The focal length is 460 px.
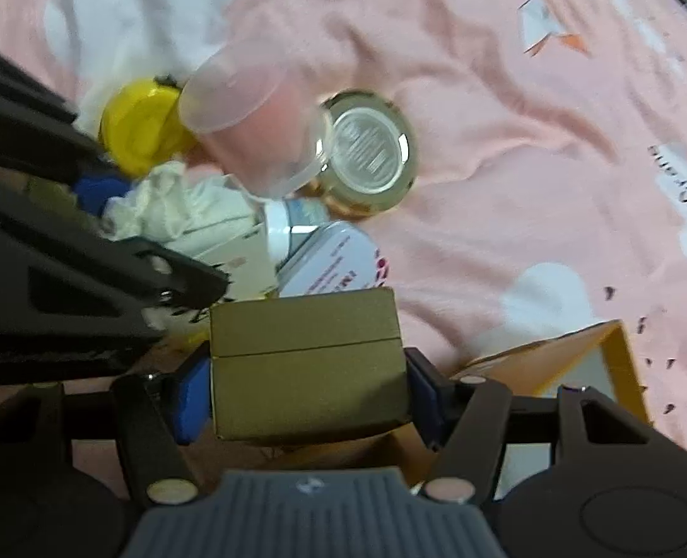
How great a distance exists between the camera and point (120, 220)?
0.139m

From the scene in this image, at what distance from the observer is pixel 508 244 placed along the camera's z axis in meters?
0.289

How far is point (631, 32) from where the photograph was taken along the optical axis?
0.485 meters

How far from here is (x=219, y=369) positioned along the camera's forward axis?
0.396 ft

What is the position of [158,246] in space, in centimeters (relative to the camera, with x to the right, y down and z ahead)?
(-5.5, -0.9, 13.3)

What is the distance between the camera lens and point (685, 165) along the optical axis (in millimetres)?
460

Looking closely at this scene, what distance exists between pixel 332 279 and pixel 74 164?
0.133 meters

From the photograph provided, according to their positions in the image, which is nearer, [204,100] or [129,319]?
[129,319]

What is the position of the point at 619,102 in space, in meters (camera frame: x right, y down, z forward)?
(0.321, -0.194, 0.449)

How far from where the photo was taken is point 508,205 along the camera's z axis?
30.1 cm

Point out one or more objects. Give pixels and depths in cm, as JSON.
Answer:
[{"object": "gold box", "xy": [308, 361], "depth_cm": 12.3}, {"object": "small white-capped jar", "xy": [295, 222], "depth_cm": 23.8}, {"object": "open orange box", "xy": [617, 361], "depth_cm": 20.6}]

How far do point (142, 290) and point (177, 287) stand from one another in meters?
0.015

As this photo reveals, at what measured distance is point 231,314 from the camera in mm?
127

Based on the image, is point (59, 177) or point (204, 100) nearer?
point (59, 177)

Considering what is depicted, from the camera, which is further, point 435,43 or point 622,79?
point 622,79

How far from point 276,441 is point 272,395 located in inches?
0.51

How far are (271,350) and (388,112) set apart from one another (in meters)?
0.200

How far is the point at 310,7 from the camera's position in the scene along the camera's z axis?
240mm
